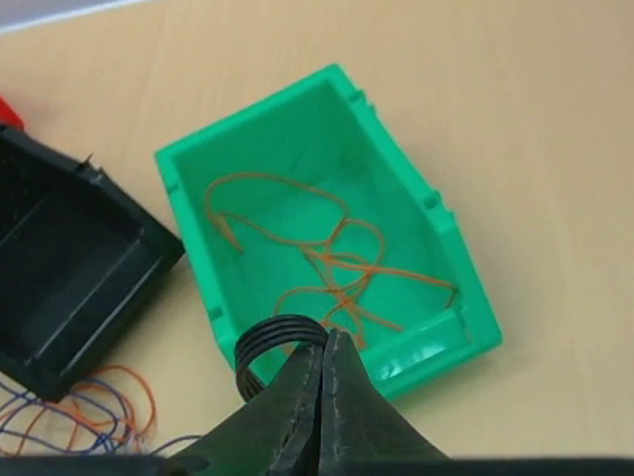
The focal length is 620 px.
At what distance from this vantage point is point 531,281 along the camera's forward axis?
1.103ft

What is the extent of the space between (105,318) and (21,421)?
0.288 feet

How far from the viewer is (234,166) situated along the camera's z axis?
1.243ft

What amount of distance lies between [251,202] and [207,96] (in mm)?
146

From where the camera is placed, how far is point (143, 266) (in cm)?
37.5

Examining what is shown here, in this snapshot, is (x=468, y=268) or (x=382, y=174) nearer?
(x=468, y=268)

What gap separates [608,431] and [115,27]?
0.549 m

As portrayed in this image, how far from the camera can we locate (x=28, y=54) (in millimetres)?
626

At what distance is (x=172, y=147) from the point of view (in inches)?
14.20

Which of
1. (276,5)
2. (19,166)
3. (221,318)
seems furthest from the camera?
(276,5)

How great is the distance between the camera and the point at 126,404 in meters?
0.365

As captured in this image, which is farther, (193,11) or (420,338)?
(193,11)

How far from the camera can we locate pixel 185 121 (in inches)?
19.67

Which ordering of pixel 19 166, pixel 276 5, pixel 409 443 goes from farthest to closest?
pixel 276 5
pixel 19 166
pixel 409 443

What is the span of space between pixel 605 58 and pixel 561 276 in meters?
0.175

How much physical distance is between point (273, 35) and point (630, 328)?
369mm

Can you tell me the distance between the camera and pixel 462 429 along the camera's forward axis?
301 mm

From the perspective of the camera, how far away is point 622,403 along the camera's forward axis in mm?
286

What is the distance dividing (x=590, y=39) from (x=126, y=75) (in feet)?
1.252

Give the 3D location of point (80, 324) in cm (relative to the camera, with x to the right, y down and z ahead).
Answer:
(-13.5, 5.0, 35.8)

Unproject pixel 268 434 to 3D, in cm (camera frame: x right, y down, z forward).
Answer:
(-0.7, 2.7, 8.5)

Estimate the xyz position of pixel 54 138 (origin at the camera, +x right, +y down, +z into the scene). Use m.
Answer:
(-0.221, -0.083, 0.534)

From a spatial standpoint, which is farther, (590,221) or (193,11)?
(193,11)
